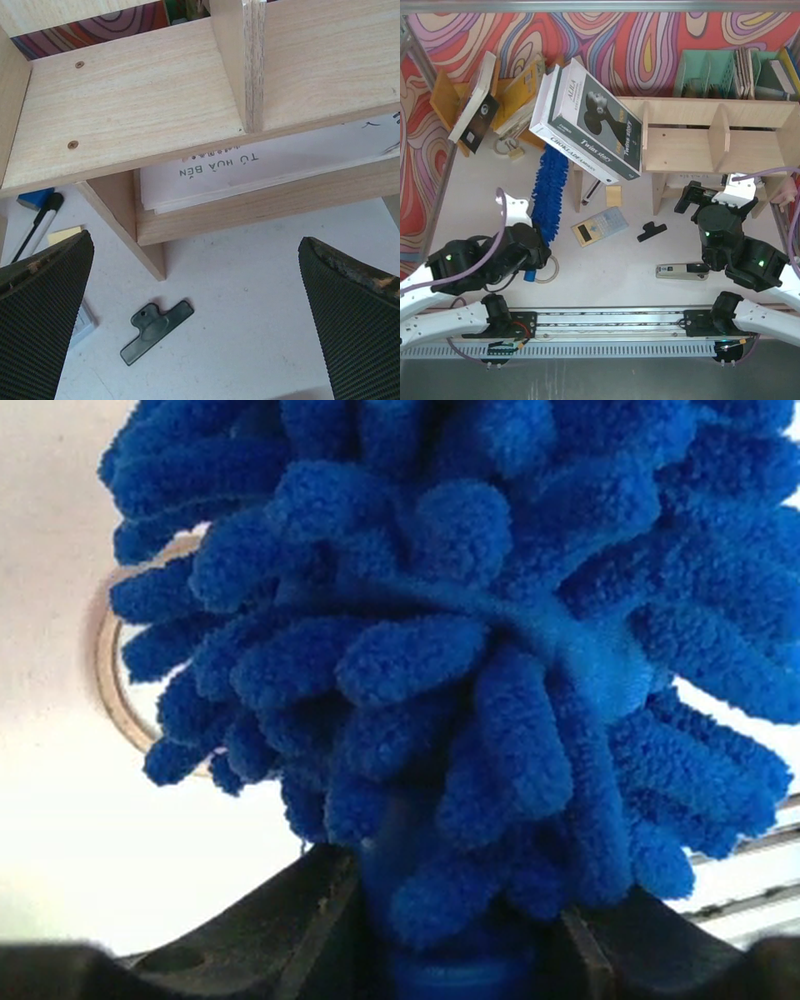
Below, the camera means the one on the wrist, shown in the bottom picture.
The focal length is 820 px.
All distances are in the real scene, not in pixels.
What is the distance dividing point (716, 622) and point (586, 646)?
17 millimetres

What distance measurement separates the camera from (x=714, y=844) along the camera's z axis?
100mm

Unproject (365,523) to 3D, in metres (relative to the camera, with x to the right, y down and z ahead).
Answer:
(-0.004, -0.020, 0.091)

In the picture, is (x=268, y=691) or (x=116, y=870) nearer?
(x=268, y=691)

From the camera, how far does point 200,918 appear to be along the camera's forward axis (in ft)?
1.127

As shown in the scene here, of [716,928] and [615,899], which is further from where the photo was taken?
[716,928]

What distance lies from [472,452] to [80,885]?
0.297 metres

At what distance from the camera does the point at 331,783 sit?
0.103 meters

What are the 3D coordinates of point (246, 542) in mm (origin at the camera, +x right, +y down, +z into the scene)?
(-18, -18, 96)

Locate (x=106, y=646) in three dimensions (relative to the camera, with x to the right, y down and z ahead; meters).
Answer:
(-0.112, -0.020, 0.321)

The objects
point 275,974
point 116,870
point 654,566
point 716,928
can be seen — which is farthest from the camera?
point 716,928

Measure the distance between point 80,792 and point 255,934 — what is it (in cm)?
27.0

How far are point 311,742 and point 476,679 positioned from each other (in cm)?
2.3

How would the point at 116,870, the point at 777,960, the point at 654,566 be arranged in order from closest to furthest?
the point at 777,960, the point at 654,566, the point at 116,870

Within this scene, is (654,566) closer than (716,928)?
Yes

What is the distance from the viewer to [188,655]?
12.1cm

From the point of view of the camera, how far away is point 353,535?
9.2 centimetres

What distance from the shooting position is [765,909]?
1.305 feet

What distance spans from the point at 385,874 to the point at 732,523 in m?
0.059

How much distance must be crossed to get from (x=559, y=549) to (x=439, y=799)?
1.28 inches

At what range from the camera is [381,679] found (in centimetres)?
8.8

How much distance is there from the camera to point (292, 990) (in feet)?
0.215

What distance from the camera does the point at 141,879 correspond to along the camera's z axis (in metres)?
0.338
